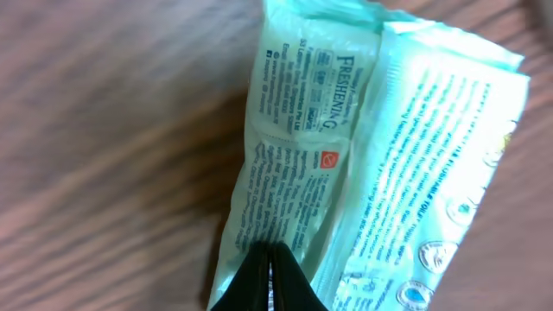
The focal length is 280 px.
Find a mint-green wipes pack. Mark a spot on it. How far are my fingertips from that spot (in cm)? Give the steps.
Where the fingertips would meet: pixel (273, 257), depth ≈ 9.5 cm
Mint-green wipes pack: pixel (386, 98), depth ≈ 9.0 cm
Forward = object depth − fingertip depth = 9.0 − 9.5 = -0.5 cm
Right of the fingertips ≈ 3.6 cm
Down from the fingertips ≈ -5.3 cm
Distance = √(forward² + right² + down²) = √((-0.5)² + 3.6² + (-5.3)²) = 6.4 cm
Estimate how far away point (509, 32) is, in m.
0.101
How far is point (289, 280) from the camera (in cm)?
6.6
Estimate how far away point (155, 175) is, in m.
0.102
